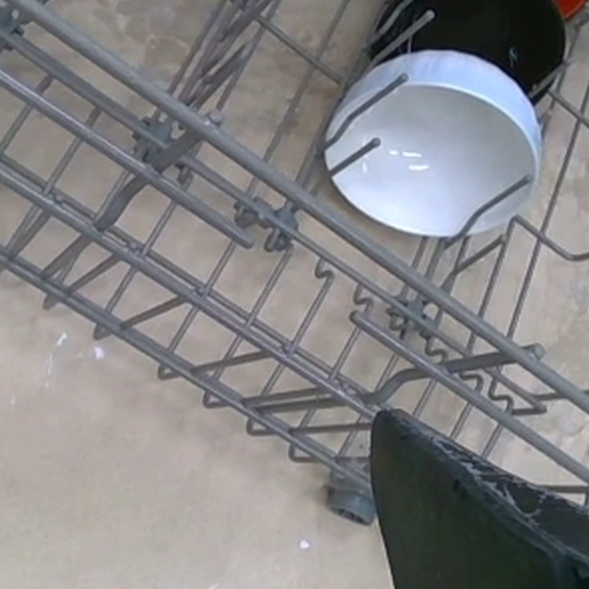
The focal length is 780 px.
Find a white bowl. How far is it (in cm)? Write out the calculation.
Location: (457, 131)
Endpoints: (327, 143), (539, 143)
Size in pixels = 539 - 327 = 212 px
Actual size: about 11.3 cm
Depth = focal length * actual size / size in pixels = 780 * 11.3 / 212 = 41.6 cm
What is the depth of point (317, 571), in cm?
45.2
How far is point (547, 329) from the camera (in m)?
0.557
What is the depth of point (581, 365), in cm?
56.4
